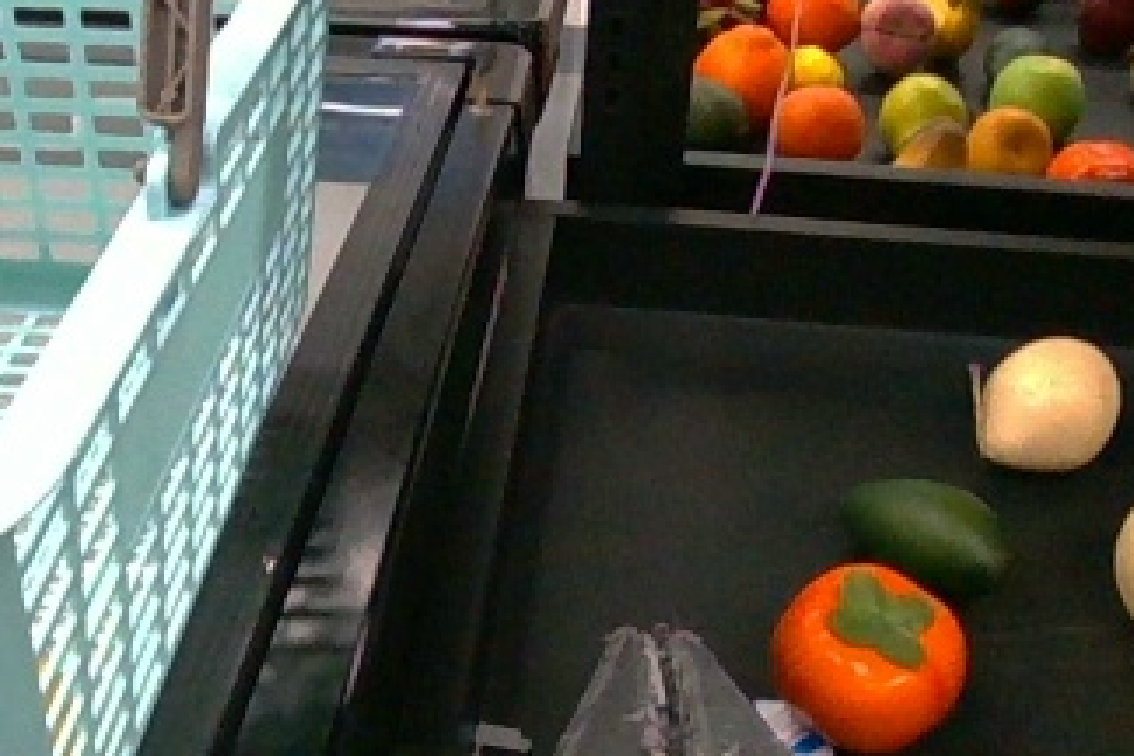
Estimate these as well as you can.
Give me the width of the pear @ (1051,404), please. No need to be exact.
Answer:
Just about 0.08m.
